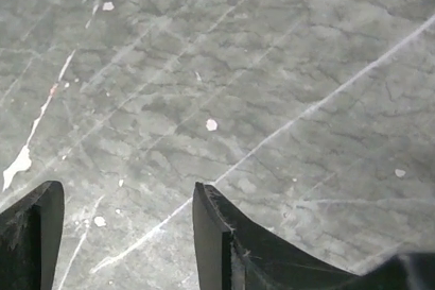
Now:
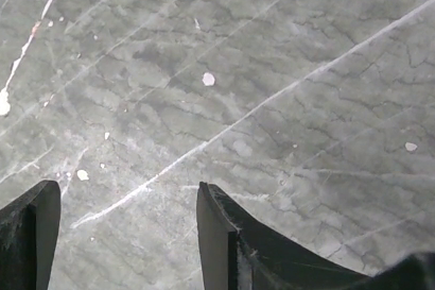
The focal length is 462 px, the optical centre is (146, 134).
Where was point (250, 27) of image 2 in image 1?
[246, 75]
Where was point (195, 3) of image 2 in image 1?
[196, 59]
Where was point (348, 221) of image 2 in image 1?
[350, 247]
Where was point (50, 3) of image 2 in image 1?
[66, 67]
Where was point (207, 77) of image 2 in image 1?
[210, 122]
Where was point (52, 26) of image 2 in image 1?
[68, 86]
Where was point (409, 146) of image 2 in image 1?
[398, 172]
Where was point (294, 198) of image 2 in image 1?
[298, 228]
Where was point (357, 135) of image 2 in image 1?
[350, 166]
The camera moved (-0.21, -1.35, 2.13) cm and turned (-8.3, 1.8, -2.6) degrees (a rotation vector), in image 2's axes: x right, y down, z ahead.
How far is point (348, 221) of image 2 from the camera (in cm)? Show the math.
In image 1: (350, 247)
Lens distortion: small
Corrected for the turn = (350, 247) rotated by (8.3, -1.8, 2.6) degrees = (324, 185)
Disparity in y = 185 - 221 = -36 px
Pixels from centre = 185 - 134 = 51 px
Depth = (focal length * move down - pixels from centre * move ahead) / disparity = (462 * (-1.35) - 51 * 2.13) / (-36) = (-623.7 - 108.63) / (-36) = -732.33 / (-36) = 20.3 cm
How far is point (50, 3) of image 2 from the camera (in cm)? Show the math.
In image 1: (66, 67)
Lens distortion: small
Corrected for the turn = (66, 67) rotated by (8.3, -1.8, 2.6) degrees = (53, -8)
Disparity in y = -8 - 3 = -11 px
Pixels from centre = -8 - 134 = -142 px
Depth = (focal length * move down - pixels from centre * move ahead) / disparity = (462 * (-1.35) - (-142) * 2.13) / (-11) = (-623.7 - (-302.46)) / (-11) = -321.24 / (-11) = 29.2 cm
